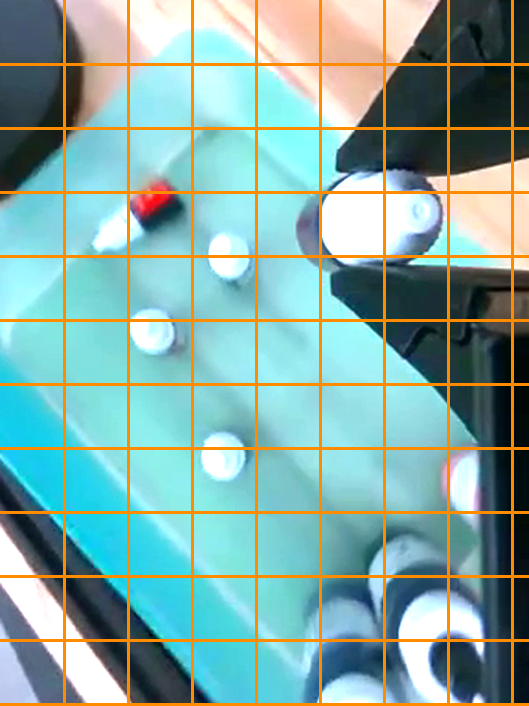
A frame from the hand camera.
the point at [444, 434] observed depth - 284 mm
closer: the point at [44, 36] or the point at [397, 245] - the point at [397, 245]
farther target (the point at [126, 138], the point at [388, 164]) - the point at [126, 138]
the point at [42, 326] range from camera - 300 mm
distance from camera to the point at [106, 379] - 296 mm
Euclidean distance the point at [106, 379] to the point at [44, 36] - 178 mm
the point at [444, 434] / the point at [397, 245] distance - 214 mm
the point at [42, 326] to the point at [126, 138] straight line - 106 mm
